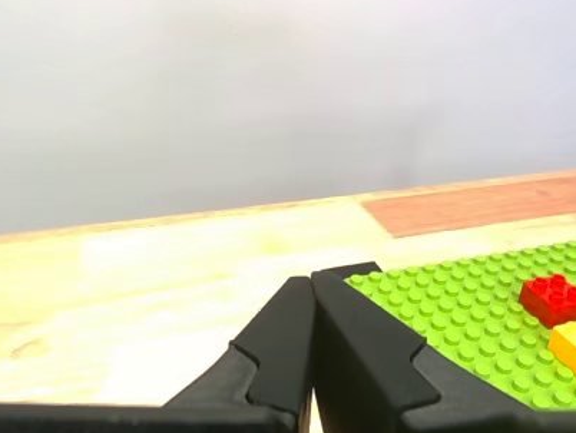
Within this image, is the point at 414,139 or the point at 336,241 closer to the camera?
the point at 336,241

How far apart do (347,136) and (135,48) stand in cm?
45.4

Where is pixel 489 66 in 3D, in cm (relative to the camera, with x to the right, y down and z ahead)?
(41.9, -31.3, 118.6)

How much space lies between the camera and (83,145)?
0.970 m

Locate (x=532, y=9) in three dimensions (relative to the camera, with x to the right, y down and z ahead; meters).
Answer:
(0.497, -0.423, 1.156)

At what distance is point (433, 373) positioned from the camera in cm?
6.8

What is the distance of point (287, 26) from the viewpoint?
1002mm

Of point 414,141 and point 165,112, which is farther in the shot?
point 414,141

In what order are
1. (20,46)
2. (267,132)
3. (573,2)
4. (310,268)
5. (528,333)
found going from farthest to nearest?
(573,2) → (267,132) → (20,46) → (310,268) → (528,333)

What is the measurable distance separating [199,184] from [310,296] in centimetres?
100.8

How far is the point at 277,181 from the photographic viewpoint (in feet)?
3.735

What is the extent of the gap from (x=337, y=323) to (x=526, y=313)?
372 mm

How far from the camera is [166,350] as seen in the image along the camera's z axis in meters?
0.357

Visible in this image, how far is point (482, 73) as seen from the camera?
118.7cm

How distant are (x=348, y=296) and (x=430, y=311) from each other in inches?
12.86

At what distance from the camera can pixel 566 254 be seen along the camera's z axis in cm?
48.7

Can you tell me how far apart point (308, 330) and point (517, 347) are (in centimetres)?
34.0

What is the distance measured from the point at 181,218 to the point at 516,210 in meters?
0.329

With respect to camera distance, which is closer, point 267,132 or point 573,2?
point 267,132

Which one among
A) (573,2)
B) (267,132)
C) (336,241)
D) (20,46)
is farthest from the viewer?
(573,2)

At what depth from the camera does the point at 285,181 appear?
1145 mm

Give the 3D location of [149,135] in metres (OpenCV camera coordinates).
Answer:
(-0.251, -0.147, 1.005)

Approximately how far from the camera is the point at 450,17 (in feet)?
3.623
